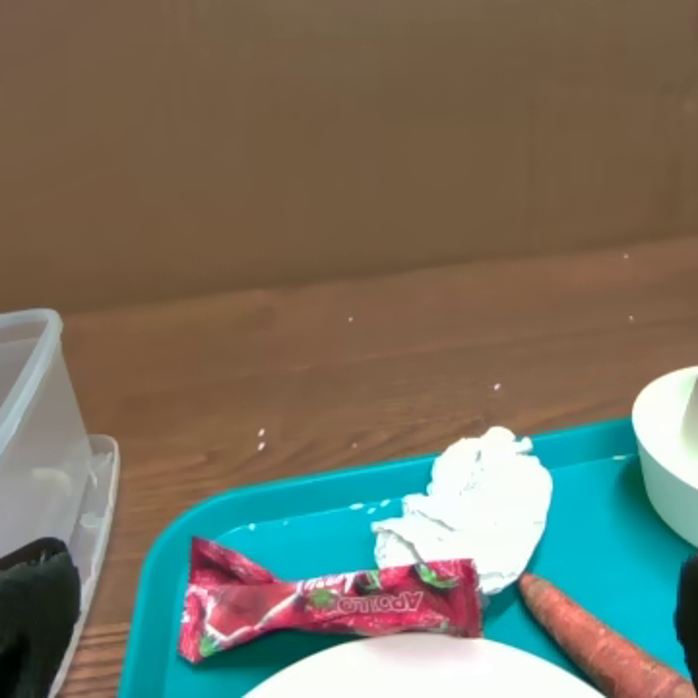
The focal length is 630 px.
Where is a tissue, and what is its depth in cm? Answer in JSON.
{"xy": [475, 520], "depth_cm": 28.9}
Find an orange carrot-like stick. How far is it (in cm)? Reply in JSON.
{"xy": [596, 648], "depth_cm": 24.6}
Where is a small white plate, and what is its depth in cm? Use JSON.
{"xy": [413, 662], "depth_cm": 24.6}
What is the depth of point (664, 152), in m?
0.588
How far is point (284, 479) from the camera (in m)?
0.344
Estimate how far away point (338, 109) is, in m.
0.544
